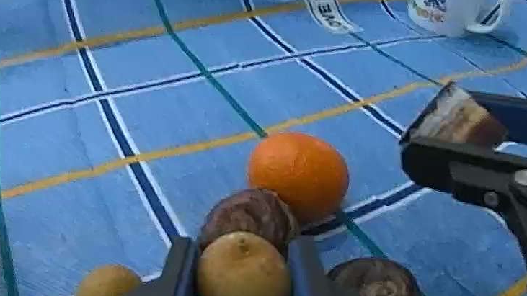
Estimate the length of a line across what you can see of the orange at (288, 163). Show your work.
Physical size ≈ 4.5 cm
Opposite edges: (260, 143), (340, 202)
Apparent size = √((340 − 260)² + (202 − 143)²) = 99 px
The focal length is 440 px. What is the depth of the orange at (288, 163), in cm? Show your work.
Distance from the camera = focal length × physical size / apparent size = 440 × 4.5 / 99 = 20.0 cm
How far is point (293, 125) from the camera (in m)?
0.266
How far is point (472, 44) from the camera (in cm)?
39.2
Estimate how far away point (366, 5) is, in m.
0.432
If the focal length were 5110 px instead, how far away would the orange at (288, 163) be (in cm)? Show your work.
Distance from the camera = focal length × physical size / apparent size = 5110 × 4.5 / 99 = 232.3 cm
